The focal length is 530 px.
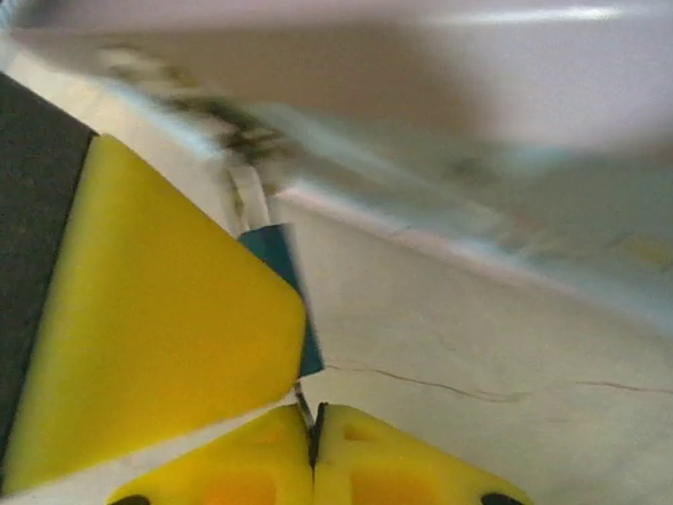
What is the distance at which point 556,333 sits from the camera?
0.101m

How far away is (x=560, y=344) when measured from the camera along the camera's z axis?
3.93 inches

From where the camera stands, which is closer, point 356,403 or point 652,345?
point 652,345

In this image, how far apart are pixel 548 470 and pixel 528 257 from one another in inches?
1.57

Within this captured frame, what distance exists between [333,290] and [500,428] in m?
0.054

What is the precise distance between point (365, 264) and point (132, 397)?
0.290 feet

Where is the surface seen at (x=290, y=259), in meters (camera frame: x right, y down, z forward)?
(-0.009, 0.001, 0.098)

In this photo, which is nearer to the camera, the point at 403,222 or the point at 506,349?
the point at 506,349

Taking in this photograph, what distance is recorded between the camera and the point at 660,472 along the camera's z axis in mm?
84

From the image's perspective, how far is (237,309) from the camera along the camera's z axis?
0.062 m

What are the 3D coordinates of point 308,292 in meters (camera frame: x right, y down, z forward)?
(-0.008, 0.011, 0.144)

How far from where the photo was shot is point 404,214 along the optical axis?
0.132m

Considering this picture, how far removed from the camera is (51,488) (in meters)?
0.187

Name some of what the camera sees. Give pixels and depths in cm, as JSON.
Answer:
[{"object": "tabletop", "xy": [526, 453], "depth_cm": 9.6}, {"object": "key", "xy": [304, 404], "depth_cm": 9.4}, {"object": "padlock", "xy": [281, 260], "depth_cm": 9.8}]

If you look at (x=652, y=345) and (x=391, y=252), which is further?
(x=391, y=252)

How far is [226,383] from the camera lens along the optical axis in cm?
6.2

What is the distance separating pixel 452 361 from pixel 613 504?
0.118ft

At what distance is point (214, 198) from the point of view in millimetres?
190
